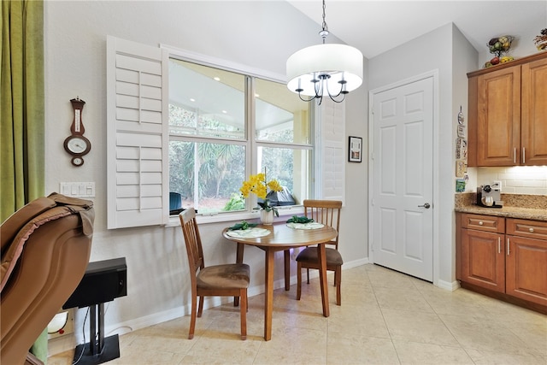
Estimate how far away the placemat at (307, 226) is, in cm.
243.8
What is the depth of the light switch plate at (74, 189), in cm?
185.4
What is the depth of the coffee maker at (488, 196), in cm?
289.9
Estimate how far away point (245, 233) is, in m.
2.156
